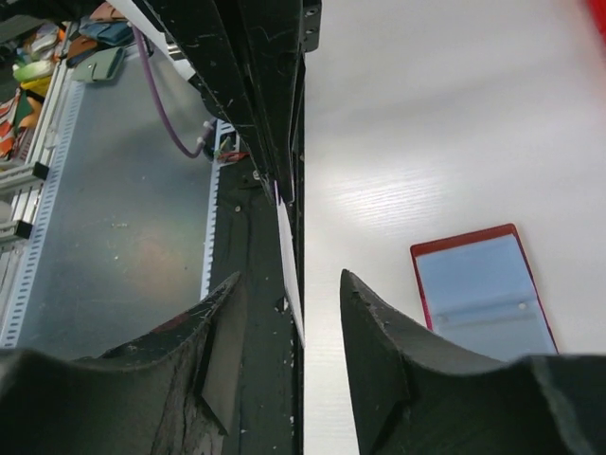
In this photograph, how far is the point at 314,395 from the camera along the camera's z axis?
386 mm

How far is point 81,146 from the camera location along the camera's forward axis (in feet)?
2.25

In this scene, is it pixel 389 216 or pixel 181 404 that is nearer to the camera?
pixel 181 404

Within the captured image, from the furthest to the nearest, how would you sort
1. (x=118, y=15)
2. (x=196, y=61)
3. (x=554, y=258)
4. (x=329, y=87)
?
(x=118, y=15)
(x=329, y=87)
(x=554, y=258)
(x=196, y=61)

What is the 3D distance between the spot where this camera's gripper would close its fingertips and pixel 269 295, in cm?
30.1

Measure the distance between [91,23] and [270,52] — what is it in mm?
883

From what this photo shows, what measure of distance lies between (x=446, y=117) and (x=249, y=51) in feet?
1.19

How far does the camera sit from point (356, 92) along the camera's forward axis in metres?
0.50

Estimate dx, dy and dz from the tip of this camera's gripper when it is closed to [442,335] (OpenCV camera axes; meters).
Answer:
(0.138, 0.080, 0.206)

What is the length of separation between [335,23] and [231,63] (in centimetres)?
49.7

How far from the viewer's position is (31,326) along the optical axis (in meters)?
0.57

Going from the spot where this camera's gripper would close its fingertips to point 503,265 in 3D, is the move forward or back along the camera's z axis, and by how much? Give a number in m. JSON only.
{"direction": "forward", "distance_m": 0.206}

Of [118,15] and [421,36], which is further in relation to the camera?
[118,15]

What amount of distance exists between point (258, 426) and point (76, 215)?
1.541ft

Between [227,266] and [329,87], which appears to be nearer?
[227,266]

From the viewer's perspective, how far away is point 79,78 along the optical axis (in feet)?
2.44

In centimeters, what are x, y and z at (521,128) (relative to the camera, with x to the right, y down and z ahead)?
(23.9, -11.2, 40.2)

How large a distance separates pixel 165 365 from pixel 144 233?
53.0 cm

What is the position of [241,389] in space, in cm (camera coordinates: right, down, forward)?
(-6.8, 17.6, 41.2)

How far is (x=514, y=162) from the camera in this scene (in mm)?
392

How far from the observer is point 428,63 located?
18.77 inches

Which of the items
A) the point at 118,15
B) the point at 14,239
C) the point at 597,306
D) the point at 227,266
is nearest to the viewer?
the point at 597,306

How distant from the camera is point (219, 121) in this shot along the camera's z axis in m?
0.58

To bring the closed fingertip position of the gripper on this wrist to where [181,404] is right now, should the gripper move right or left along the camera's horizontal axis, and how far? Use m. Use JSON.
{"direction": "left", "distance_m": 0.019}

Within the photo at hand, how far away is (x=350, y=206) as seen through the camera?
44.7 centimetres

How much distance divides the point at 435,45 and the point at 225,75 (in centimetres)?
43.2

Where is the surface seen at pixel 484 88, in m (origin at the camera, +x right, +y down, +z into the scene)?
(0.214, -0.168, 0.435)
